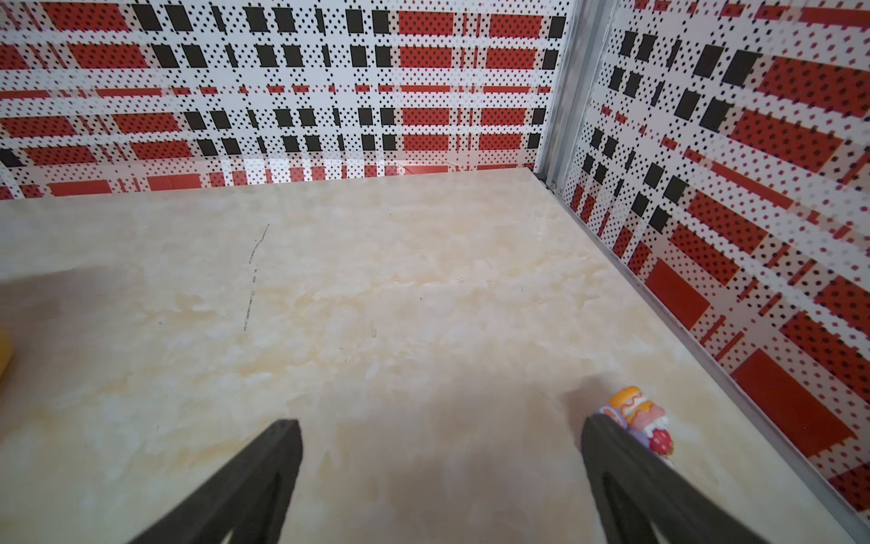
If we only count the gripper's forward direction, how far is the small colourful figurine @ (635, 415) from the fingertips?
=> 0.053 m
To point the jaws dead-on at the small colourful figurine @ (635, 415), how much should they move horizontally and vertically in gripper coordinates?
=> 0.107 m to the right; 0.052 m down
